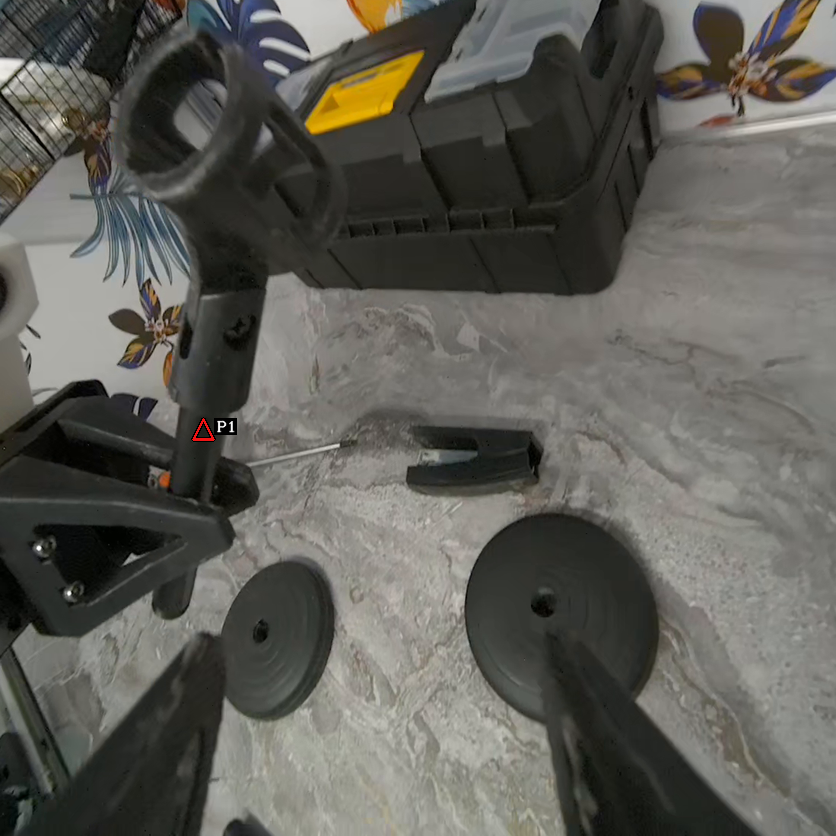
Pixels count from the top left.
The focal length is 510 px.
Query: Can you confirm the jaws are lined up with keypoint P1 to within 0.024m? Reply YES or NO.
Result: NO
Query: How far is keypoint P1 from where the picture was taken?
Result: 0.166m
